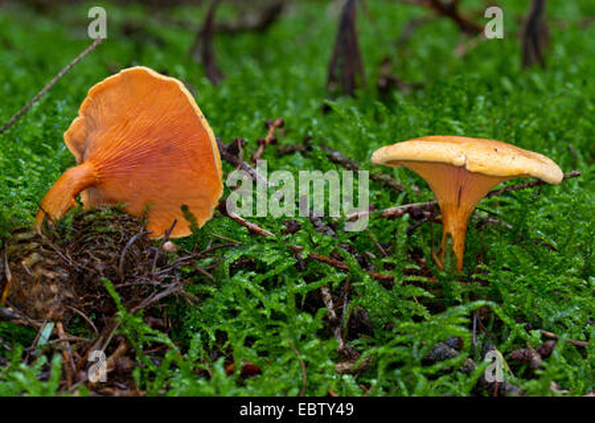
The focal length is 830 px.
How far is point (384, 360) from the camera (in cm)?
19.9
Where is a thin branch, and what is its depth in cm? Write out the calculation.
Pixel: (267, 138)
Edge pixels: (253, 163), (280, 118)
Span in pixels = sqrt((280 - 253)**2 + (163 - 118)**2) = 52 px
True span ~ 1.8 cm
Distance from the camera = focal length * true span / span in pixels = 830 * 1.8 / 52 = 28.7 cm
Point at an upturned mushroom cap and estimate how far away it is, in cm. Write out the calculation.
Pixel: (472, 156)
Edge pixels: (377, 150), (561, 169)
Span in pixels = sqrt((561 - 377)**2 + (169 - 150)**2) = 185 px
True span ~ 4.4 cm
Distance from the camera = focal length * true span / span in pixels = 830 * 4.4 / 185 = 19.7 cm
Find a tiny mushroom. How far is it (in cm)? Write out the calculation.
Pixel: (464, 175)
Edge pixels: (373, 163), (562, 175)
Span in pixels = sqrt((562 - 373)**2 + (175 - 163)**2) = 189 px
True span ~ 4.6 cm
Distance from the camera = focal length * true span / span in pixels = 830 * 4.6 / 189 = 20.2 cm
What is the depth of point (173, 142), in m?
0.221
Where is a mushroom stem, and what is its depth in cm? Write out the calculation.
Pixel: (454, 200)
Edge pixels: (448, 164), (462, 269)
Span in pixels = sqrt((462 - 448)**2 + (269 - 164)**2) = 106 px
True span ~ 2.8 cm
Distance from the camera = focal length * true span / span in pixels = 830 * 2.8 / 106 = 21.9 cm
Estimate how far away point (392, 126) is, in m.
0.302
